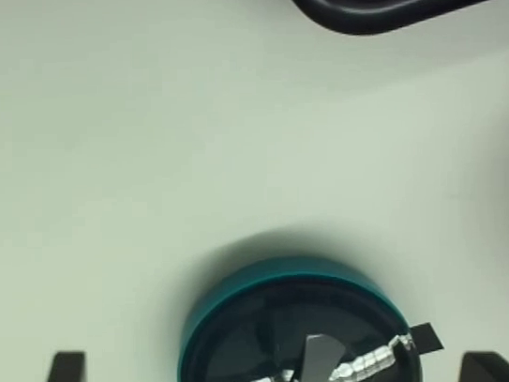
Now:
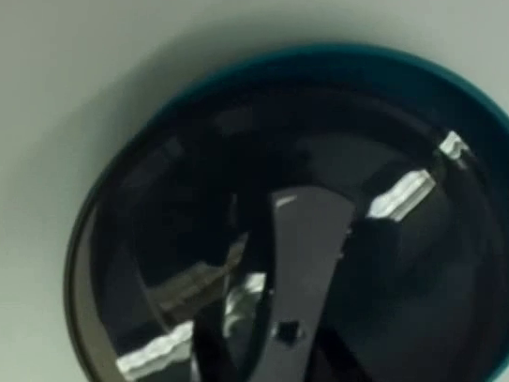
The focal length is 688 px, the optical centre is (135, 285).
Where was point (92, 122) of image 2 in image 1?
[185, 263]
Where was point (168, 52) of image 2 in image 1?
[238, 240]
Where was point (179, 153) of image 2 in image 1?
[242, 305]
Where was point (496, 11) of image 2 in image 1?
[402, 264]
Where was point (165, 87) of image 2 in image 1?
[231, 256]
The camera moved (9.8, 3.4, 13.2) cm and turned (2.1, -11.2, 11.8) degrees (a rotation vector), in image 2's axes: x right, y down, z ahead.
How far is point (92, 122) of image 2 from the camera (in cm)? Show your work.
In image 1: (185, 263)
Lens distortion: small
Without the rotation = (185, 263) rotated by (-2.1, 11.2, -11.8) degrees = (320, 264)
Parallax in x = 320 − 92 = 228 px
Pixels from centre = 320 − 135 = 185 px
Depth = (focal length × move right − pixels from centre × move ahead) ÷ parallax = (688 × 9.8 − 185 × 13.2) ÷ 228 = (6742.4 − 2442) ÷ 228 = 4300.4 ÷ 228 = 18.9 cm
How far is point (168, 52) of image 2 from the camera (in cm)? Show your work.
In image 1: (238, 240)
Lens distortion: small
Without the rotation = (238, 240) rotated by (-2.1, 11.2, -11.8) degrees = (371, 228)
Parallax in x = 371 − 168 = 203 px
Pixels from centre = 371 − 135 = 236 px
Depth = (focal length × move right − pixels from centre × move ahead) ÷ parallax = (688 × 9.8 − 236 × 13.2) ÷ 203 = (6742.4 − 3115.2) ÷ 203 = 3627.2 ÷ 203 = 17.9 cm
